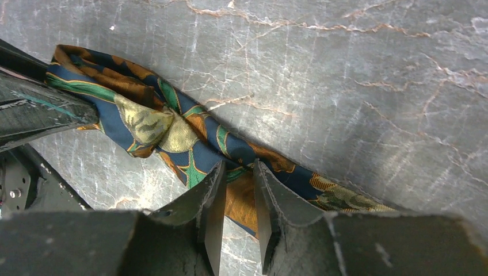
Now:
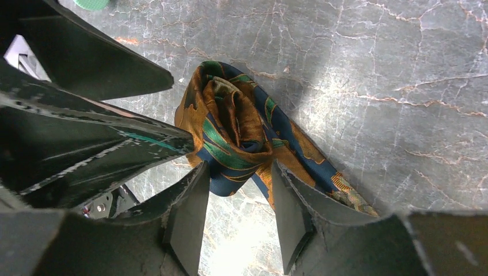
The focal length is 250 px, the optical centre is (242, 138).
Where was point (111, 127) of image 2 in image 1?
moved
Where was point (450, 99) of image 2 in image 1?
[397, 21]
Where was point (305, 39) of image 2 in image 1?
out of view
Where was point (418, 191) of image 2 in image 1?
[368, 124]
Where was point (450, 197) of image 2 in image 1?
[398, 126]
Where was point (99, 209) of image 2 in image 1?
[12, 194]
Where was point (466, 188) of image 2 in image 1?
[413, 114]
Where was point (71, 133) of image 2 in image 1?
out of view
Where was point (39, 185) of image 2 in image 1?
out of view
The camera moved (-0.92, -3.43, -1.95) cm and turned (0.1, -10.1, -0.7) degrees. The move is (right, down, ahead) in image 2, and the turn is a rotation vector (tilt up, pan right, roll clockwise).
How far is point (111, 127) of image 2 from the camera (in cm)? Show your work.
Match in image 1: it moved, so can't triangulate
Depth ≈ 11.5 cm
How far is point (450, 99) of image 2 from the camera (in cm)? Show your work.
Match in image 1: (397, 21)
Lens distortion: small
Without the rotation = (397, 21) rotated by (-0.1, 10.1, 0.7) degrees = (468, 7)
Shift in y = 7 - 99 = -92 px
Pixels from centre = 7 - 138 = -131 px
Depth = (focal length * move down - pixels from centre * move ahead) / shift = (250 * (-3.43) - (-131) * (-1.95)) / (-92) = (-857.5 - 255.45) / (-92) = -1112.95 / (-92) = 12.1 cm
